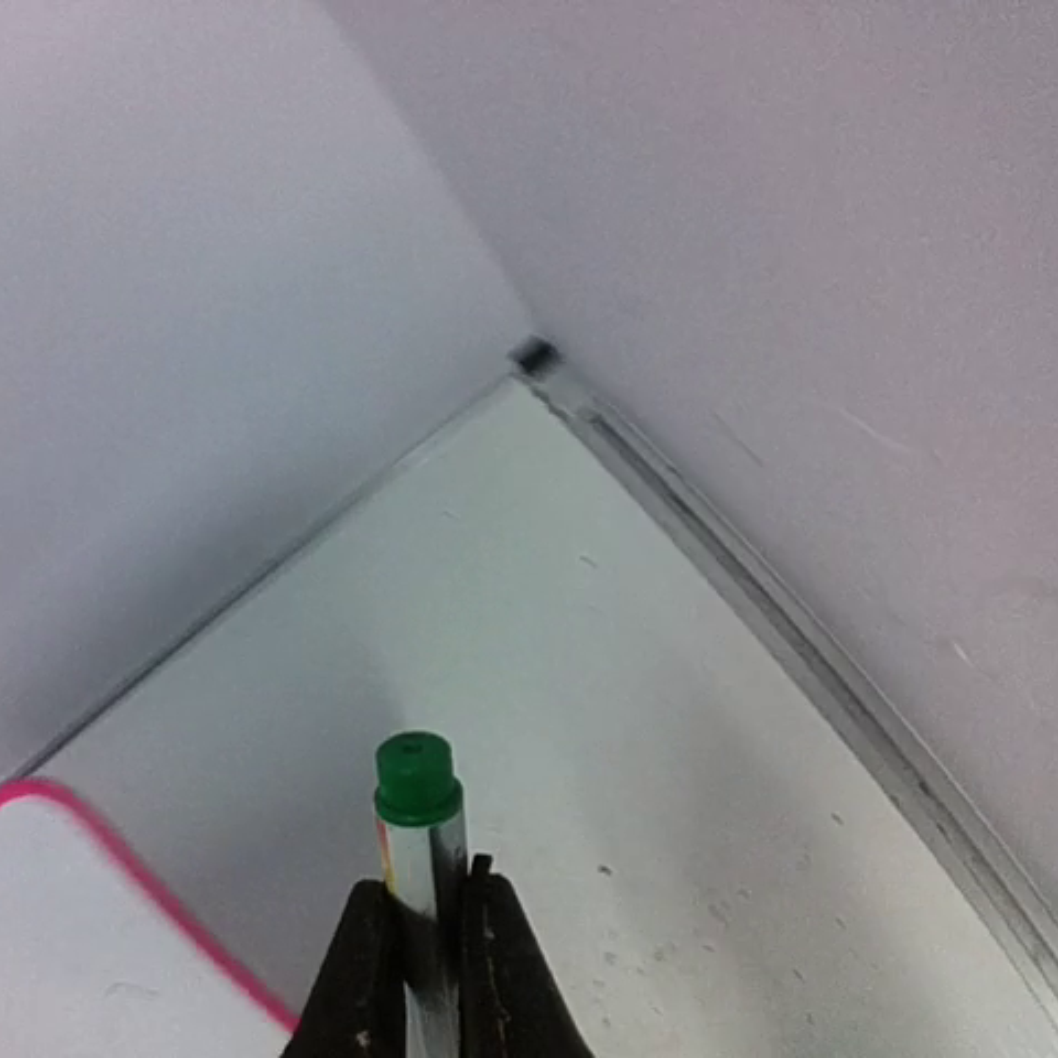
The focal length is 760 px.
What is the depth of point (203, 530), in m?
0.62
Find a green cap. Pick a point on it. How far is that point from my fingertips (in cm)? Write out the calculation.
Where the fingertips would meet: pixel (442, 911), depth ≈ 9.4 cm
Green cap: pixel (422, 792), depth ≈ 8.4 cm
Ahead = object depth − fingertip depth = 8.4 − 9.4 = -1.0 cm
Right of the fingertips ≈ -0.3 cm
Down from the fingertips ≈ -2.1 cm
Distance = √(ahead² + right² + down²) = √((-1.0)² + (-0.3)² + (-2.1)²) = 2.3 cm
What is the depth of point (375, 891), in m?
0.08
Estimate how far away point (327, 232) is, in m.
0.51
